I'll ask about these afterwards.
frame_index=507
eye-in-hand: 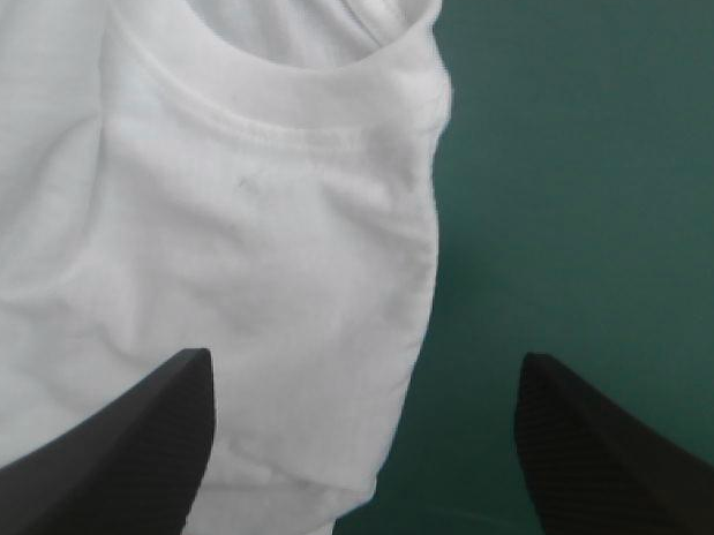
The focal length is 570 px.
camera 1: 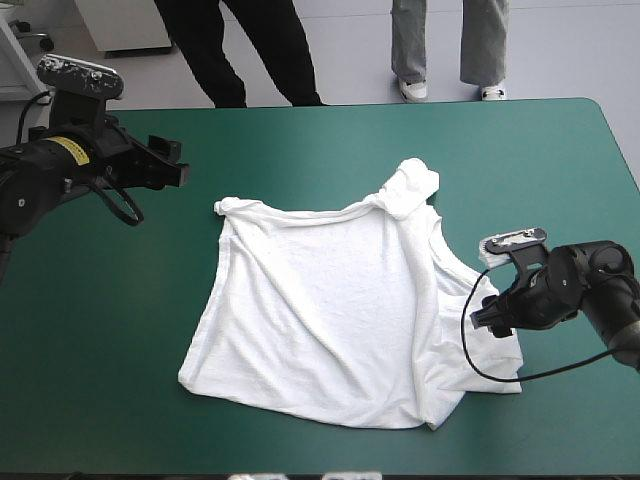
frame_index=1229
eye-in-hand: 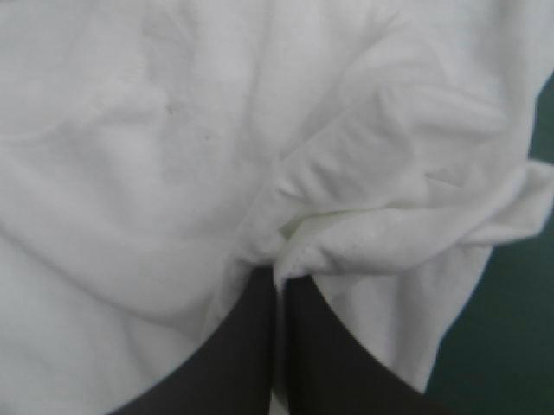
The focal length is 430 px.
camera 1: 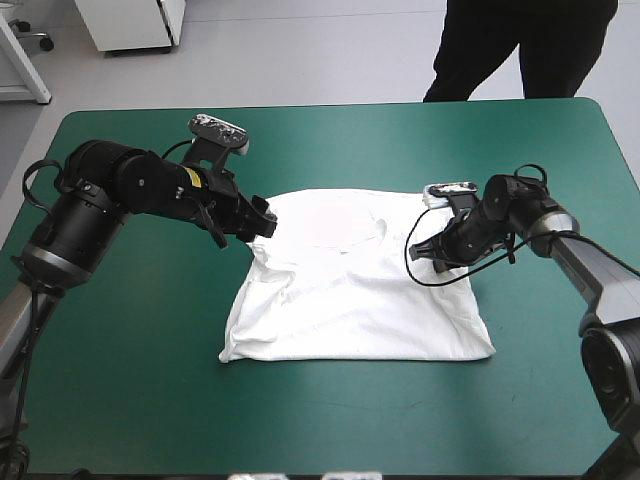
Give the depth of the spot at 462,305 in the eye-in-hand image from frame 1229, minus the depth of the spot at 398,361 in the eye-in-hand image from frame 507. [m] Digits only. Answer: -0.06
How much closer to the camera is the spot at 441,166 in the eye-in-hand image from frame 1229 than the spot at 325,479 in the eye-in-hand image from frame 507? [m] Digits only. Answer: 0.07
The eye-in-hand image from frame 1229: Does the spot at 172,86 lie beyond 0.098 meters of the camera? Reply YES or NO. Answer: YES
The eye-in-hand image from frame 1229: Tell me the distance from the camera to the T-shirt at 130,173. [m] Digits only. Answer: 0.15
